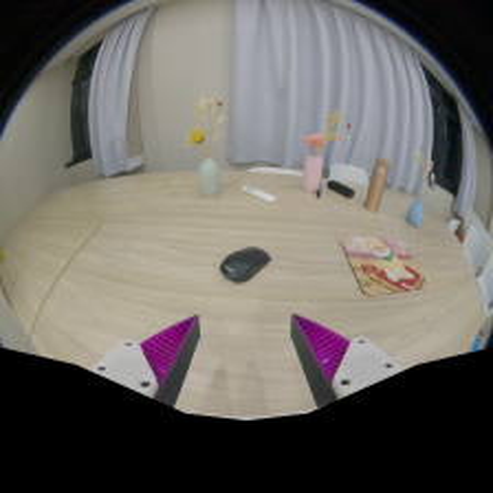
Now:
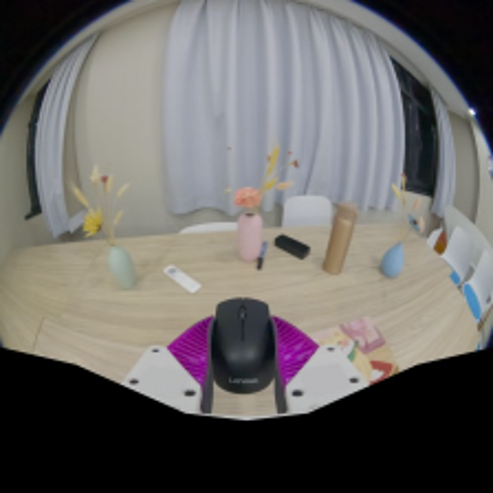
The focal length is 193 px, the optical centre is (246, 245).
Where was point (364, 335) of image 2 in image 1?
[397, 248]
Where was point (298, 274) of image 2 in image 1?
[346, 205]
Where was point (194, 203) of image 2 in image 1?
[253, 156]
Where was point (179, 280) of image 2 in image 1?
[257, 194]
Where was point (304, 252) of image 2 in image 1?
[350, 194]
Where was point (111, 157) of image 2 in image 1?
[177, 109]
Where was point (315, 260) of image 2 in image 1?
[358, 201]
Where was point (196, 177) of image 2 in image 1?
[258, 134]
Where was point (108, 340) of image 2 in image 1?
[194, 226]
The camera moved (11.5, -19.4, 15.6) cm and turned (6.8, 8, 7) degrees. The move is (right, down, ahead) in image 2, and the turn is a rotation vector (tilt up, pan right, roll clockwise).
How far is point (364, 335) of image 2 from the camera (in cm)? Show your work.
Same point in image 1: (397, 248)
Lens distortion: too large to triangulate
Depth: about 34.7 cm
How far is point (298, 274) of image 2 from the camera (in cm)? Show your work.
Same point in image 1: (346, 205)
Lens distortion: too large to triangulate
Depth: about 55.0 cm
